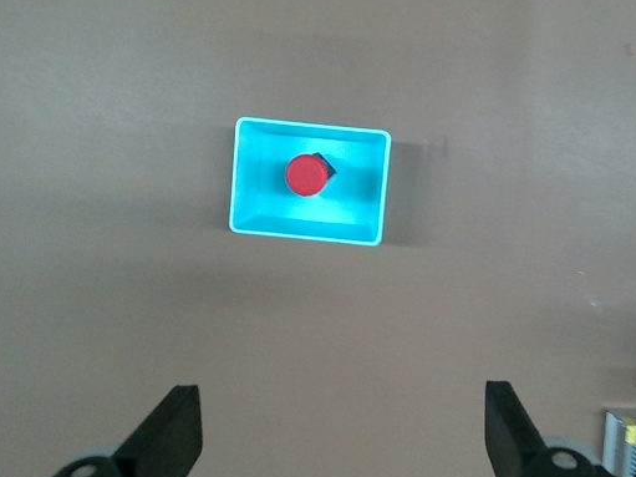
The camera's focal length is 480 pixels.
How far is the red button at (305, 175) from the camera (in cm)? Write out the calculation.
Physical size ~ 4.1 cm
Endpoints: (292, 190), (322, 159)
Size in the image = sqrt((322 - 292)**2 + (190 - 159)**2) = 43 px
Depth = focal length * physical size / size in the image = 480 * 4.1 / 43 = 45.8 cm
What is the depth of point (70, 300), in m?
0.539
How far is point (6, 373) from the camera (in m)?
0.549
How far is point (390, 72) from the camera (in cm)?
51.0
